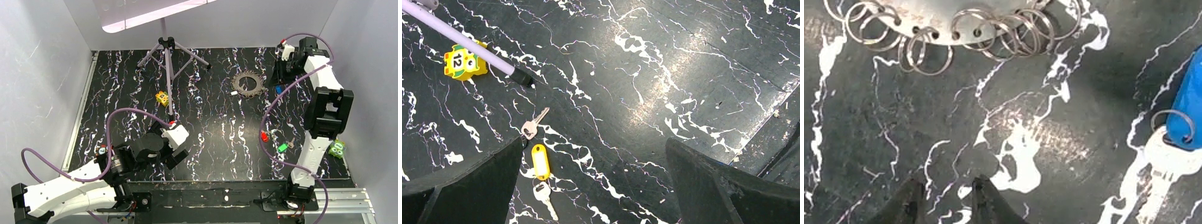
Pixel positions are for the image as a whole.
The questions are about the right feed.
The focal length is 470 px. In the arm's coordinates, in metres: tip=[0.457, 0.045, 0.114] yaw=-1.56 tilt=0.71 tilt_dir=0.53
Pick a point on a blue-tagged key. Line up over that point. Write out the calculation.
Blue-tagged key: at (1196, 113)
Spot straight below the gripper: (1026, 117)
Gap right in the picture ≈ 0.075 m
Gap up in the picture ≈ 0.011 m
Picture right, in the arm's axes = (cos(yaw), sin(yaw)) = (cos(-1.56), sin(-1.56)) = (0.011, -1.000)
Picture up, in the arm's axes = (-sin(yaw), cos(yaw)) = (1.000, 0.011)
Move = gap right × picture right + gap up × picture up = 0.075 × (0.011, -1.000) + 0.011 × (1.000, 0.011) = (0.012, -0.075) m
New position = tip + move = (0.457, 0.045) + (0.012, -0.075) = (0.469, -0.030) m
Length of the move = √(0.012² + (-0.075)²) = 0.076 m
Lined up before the move (within 0.02 m)? 0.076 ≥ 0.02, so no
